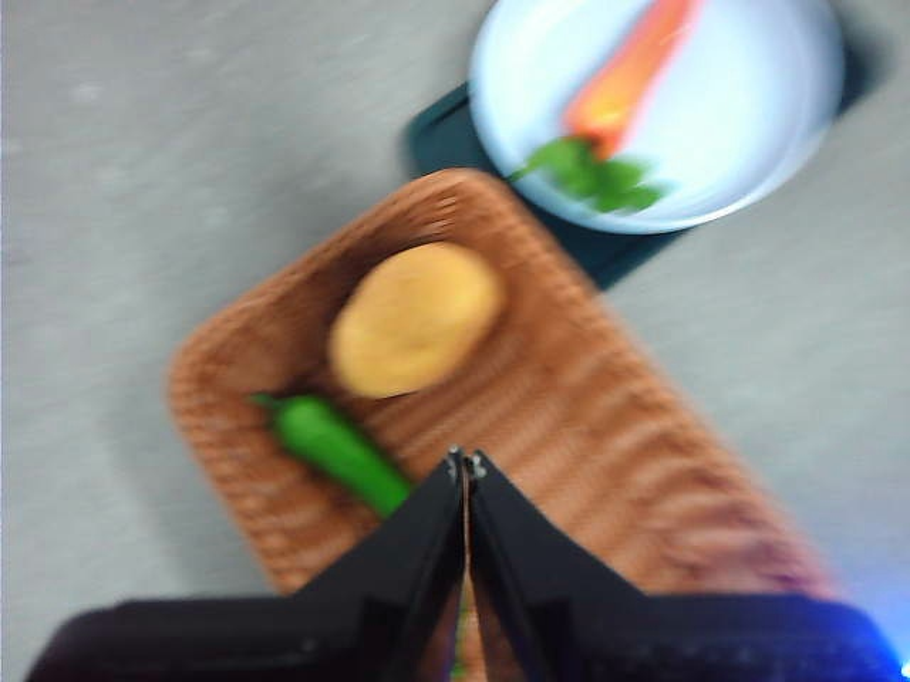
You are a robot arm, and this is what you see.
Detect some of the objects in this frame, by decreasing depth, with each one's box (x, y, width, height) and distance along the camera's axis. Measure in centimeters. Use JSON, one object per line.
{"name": "dark green tray", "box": [405, 17, 482, 271], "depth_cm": 41.0}
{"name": "white plate", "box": [471, 0, 372, 233], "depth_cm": 39.9}
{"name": "orange carrot", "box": [564, 0, 138, 159], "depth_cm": 37.1}
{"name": "brown basket", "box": [171, 170, 661, 427], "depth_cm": 35.2}
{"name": "green chili pepper", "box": [252, 394, 159, 123], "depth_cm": 33.1}
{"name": "yellow potato", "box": [328, 242, 177, 156], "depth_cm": 30.9}

